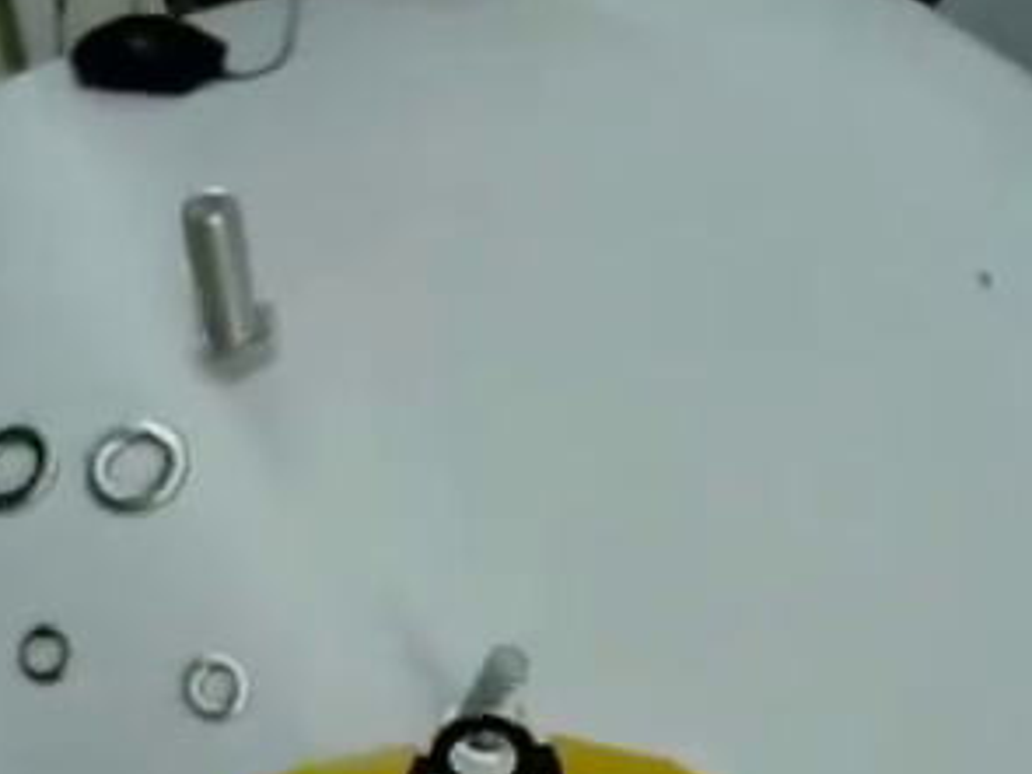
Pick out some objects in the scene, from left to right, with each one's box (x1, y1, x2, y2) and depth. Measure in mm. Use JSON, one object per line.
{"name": "black computer mouse", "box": [70, 14, 227, 95], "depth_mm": 381}
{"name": "silver metal washer", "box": [182, 655, 248, 721], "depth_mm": 194}
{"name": "silver metal bolt", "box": [182, 189, 273, 364], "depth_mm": 249}

